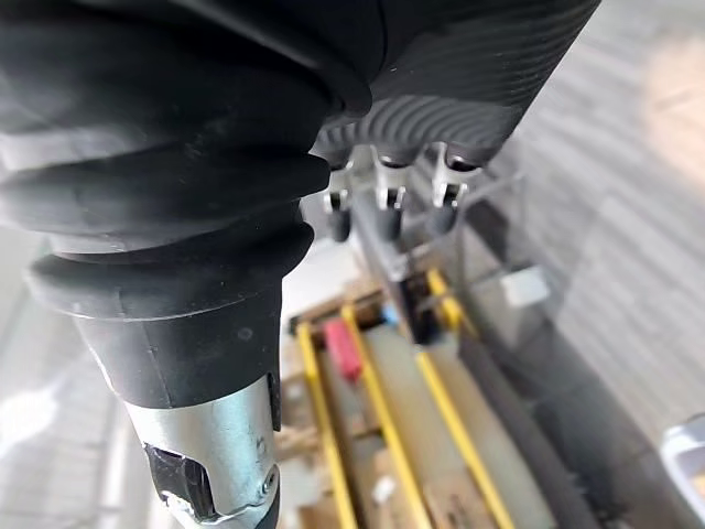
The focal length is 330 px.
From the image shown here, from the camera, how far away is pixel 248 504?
0.318ft

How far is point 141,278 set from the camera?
0.06 m

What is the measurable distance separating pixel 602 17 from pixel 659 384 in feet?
3.46

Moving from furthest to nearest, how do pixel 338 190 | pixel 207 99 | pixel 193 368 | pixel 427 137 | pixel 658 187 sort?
pixel 658 187, pixel 338 190, pixel 427 137, pixel 193 368, pixel 207 99

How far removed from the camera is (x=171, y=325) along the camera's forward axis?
2.41 inches

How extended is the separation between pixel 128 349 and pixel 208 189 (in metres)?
0.04

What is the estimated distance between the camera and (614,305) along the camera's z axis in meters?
1.09

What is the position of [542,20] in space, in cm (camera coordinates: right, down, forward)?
(3.6, -4.7, 6.0)

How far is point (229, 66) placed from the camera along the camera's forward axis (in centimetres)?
4.6

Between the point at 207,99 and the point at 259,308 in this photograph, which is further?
the point at 259,308

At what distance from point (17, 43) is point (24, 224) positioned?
2.5cm

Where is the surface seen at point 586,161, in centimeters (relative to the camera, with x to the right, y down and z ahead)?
(68.6, -33.3, 94.4)

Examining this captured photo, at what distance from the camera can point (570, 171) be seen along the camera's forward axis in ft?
3.34

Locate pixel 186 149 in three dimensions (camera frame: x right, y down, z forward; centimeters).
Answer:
(-2.3, -1.9, 4.8)

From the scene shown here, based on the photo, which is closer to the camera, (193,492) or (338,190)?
(193,492)

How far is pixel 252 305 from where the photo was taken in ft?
0.22

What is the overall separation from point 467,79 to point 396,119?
19 mm

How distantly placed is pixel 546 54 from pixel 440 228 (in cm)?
11.0

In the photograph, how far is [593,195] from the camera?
97.4 cm

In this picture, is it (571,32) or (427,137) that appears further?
(427,137)

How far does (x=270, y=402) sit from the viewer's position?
91 millimetres

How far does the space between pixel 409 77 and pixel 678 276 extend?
3.735 ft

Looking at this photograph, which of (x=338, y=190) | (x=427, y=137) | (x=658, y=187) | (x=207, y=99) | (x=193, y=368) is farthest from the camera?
(x=658, y=187)
